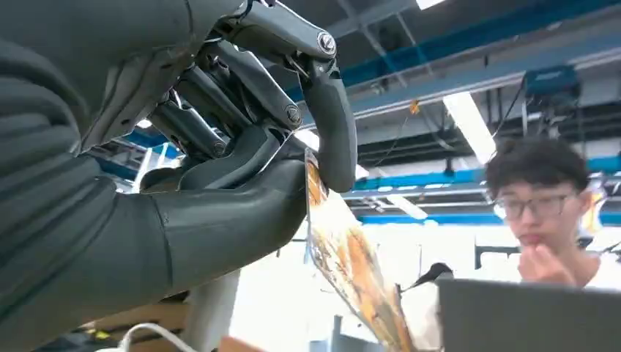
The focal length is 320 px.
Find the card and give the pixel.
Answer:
(352, 264)

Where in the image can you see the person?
(542, 213)

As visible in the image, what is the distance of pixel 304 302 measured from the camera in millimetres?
663

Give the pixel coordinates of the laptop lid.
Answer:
[528,316]

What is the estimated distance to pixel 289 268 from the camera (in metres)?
0.629
